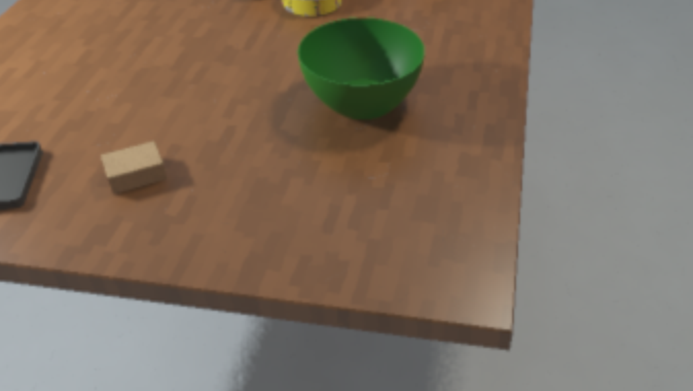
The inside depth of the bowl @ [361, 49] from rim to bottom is 70 mm.
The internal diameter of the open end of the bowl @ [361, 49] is 145 mm.
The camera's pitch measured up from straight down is 47°.
